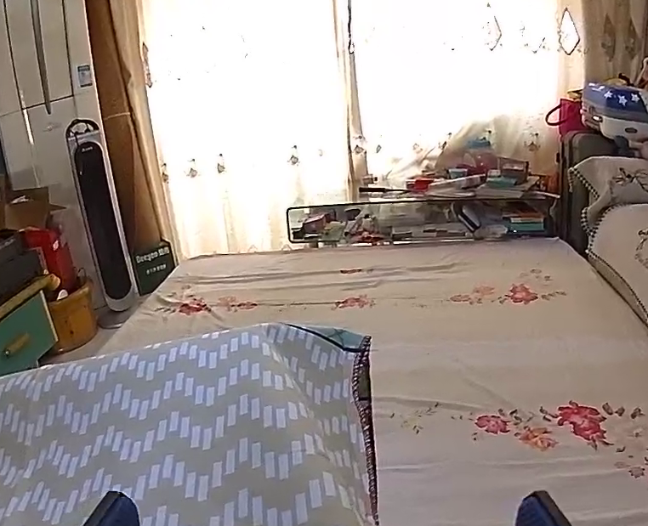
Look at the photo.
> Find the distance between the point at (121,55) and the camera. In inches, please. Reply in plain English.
The camera sees the point at (121,55) at a depth of 99.4 inches.
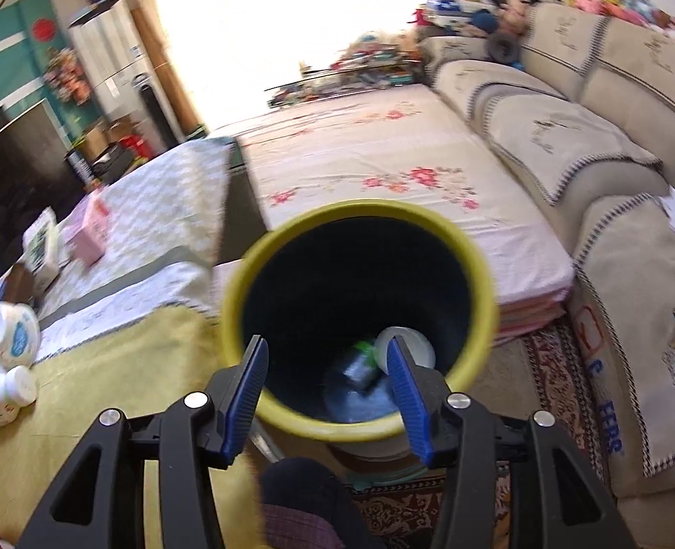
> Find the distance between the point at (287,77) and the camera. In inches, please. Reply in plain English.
The camera sees the point at (287,77) at a depth of 86.9 inches.
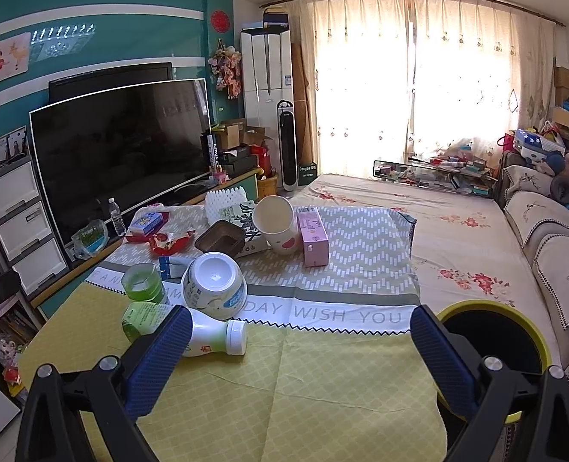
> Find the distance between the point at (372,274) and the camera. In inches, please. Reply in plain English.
The camera sees the point at (372,274) at a depth of 15.1 inches.
